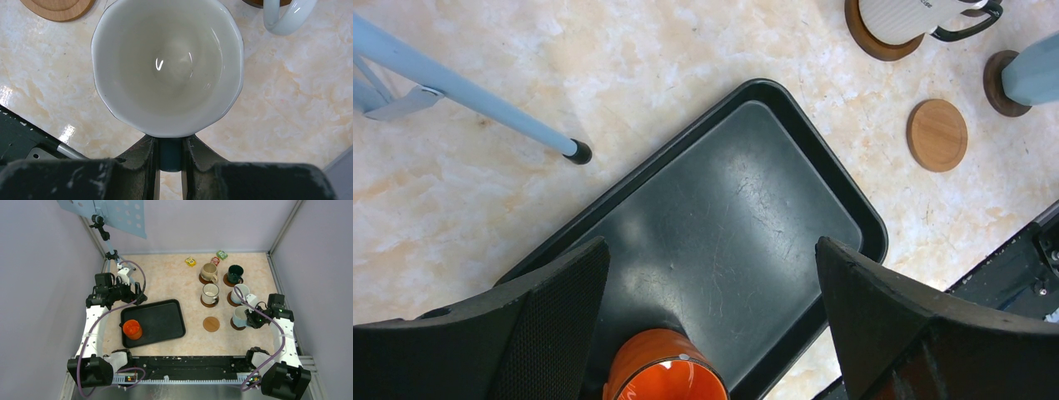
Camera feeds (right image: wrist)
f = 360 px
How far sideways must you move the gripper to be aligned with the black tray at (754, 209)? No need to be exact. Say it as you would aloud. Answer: right four centimetres
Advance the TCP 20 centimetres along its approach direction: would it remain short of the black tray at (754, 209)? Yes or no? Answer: no
